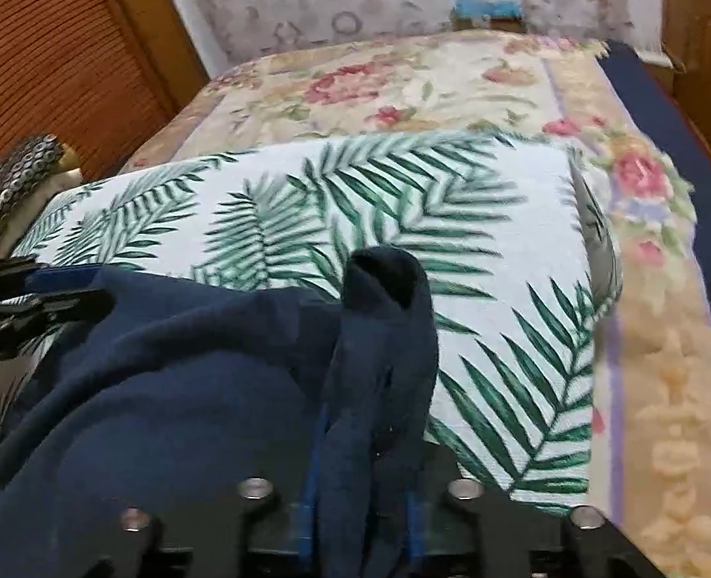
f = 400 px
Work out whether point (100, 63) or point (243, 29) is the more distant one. point (243, 29)
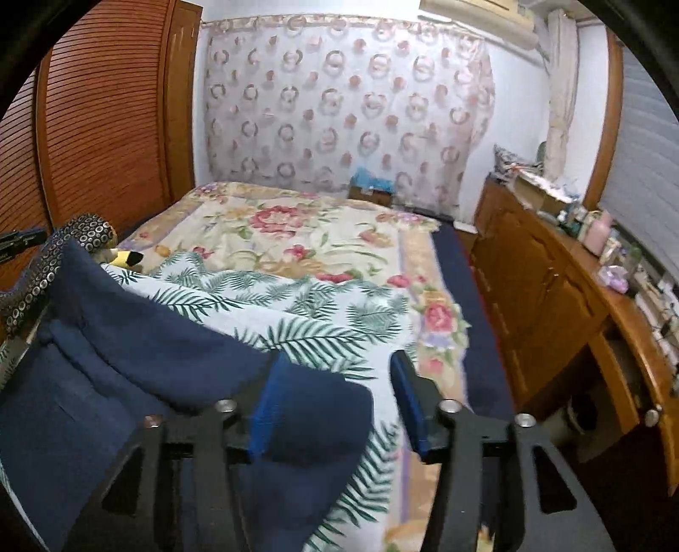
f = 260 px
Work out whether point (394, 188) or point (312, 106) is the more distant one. point (394, 188)
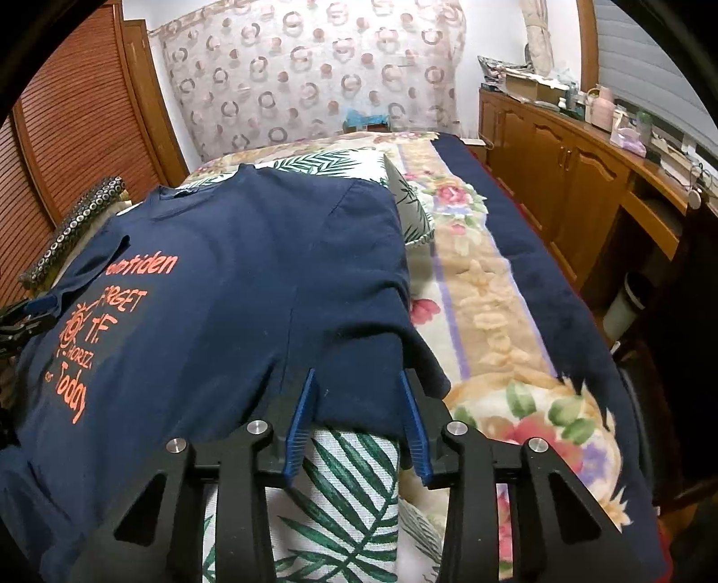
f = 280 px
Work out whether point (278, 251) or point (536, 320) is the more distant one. point (536, 320)
